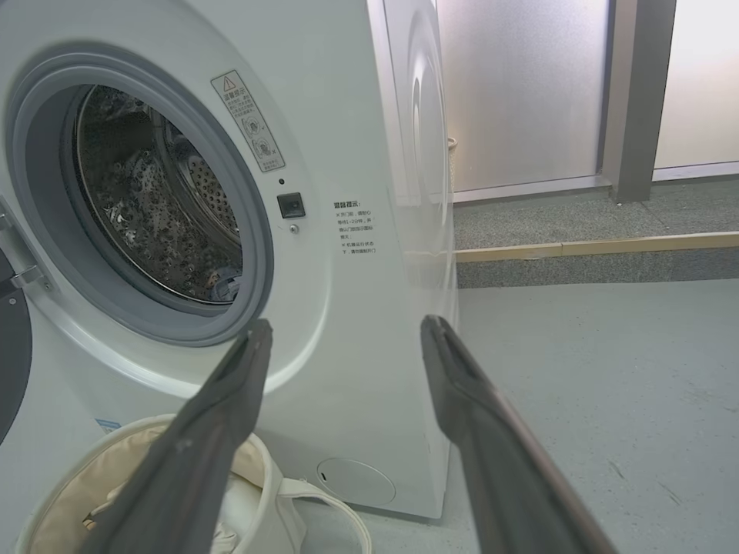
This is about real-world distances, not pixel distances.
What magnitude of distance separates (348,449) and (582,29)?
1.269 metres

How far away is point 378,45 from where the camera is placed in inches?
10.10

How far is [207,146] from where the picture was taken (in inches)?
12.70

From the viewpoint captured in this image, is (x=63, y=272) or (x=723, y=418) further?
(x=723, y=418)

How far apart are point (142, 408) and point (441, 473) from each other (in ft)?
1.517

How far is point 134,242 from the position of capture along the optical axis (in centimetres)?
56.2

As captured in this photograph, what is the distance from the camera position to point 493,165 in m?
1.306

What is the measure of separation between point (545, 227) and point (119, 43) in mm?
1053

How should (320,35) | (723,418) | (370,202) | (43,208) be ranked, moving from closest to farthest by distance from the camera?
1. (320,35)
2. (370,202)
3. (43,208)
4. (723,418)

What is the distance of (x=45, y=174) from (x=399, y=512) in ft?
2.159

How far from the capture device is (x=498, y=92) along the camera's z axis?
1195 millimetres

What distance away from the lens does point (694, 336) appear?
0.791 metres

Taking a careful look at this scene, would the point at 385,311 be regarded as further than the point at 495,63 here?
No

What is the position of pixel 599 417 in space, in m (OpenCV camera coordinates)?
(0.394, 0.242, 0.667)

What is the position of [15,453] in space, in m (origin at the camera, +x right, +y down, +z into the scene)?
(-0.528, 0.265, 0.510)

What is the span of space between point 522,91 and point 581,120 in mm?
207

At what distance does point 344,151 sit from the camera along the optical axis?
0.945 feet

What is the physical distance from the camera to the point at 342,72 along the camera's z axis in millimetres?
260

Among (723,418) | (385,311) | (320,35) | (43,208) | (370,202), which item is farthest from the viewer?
(723,418)

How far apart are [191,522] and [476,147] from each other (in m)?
1.372

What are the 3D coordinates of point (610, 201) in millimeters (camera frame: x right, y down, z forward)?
(710, -223, 1147)

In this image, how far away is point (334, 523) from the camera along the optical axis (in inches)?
22.20

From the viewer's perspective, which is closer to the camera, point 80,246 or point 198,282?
point 80,246
